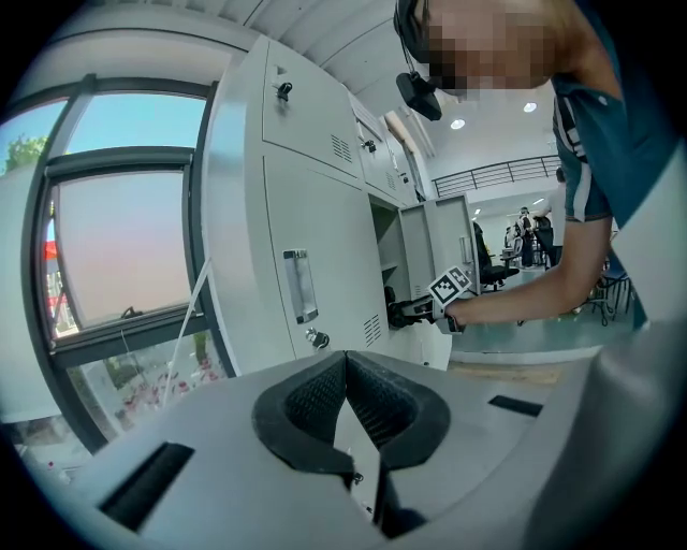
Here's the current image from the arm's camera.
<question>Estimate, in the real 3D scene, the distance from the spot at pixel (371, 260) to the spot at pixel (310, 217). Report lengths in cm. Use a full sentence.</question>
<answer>A straight line from the spot at pixel (371, 260) to the spot at pixel (310, 217) would be 19.6 cm long.</answer>
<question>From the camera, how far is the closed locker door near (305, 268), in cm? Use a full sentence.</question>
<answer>The closed locker door near (305, 268) appears at a camera distance of 24.3 cm.</answer>
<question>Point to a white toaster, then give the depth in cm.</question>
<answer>I can't spot any white toaster.</answer>
